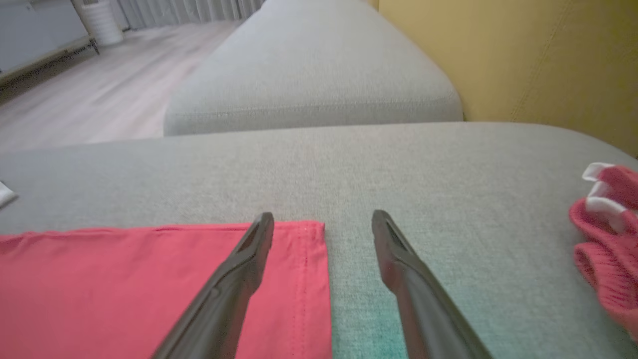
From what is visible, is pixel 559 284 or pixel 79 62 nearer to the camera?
pixel 559 284

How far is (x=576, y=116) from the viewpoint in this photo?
1.089 feet

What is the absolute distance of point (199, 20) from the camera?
2859 mm

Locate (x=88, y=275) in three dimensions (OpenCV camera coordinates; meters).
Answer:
(-0.134, 0.044, 0.137)

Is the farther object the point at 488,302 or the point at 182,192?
the point at 182,192

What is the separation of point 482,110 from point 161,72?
1930 mm

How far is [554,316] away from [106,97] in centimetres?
193.6

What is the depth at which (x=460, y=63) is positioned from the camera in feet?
1.506

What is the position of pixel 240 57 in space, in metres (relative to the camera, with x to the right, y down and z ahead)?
(-0.165, -0.296, 0.507)

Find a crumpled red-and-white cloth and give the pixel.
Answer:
(605, 220)

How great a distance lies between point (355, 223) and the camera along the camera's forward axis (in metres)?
0.162

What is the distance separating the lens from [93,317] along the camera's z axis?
0.390 feet

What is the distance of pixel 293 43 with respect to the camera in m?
0.543

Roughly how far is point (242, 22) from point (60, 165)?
3184 mm

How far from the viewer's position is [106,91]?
1.441 m

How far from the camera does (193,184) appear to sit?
0.660 feet

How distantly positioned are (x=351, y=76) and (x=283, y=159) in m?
0.279

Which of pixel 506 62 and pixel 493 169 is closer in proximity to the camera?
pixel 493 169
